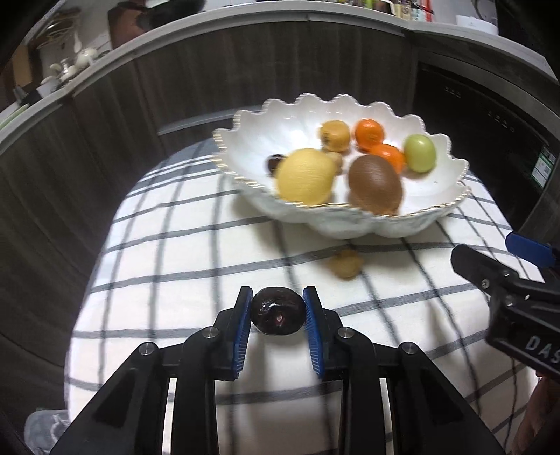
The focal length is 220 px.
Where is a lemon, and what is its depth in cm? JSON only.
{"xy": [306, 174], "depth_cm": 17.4}
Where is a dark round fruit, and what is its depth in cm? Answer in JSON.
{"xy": [277, 308], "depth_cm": 10.1}
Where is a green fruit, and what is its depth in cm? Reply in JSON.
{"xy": [419, 146], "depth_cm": 19.5}
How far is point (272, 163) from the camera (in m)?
0.232
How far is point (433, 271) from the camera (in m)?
0.160
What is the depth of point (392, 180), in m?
0.167
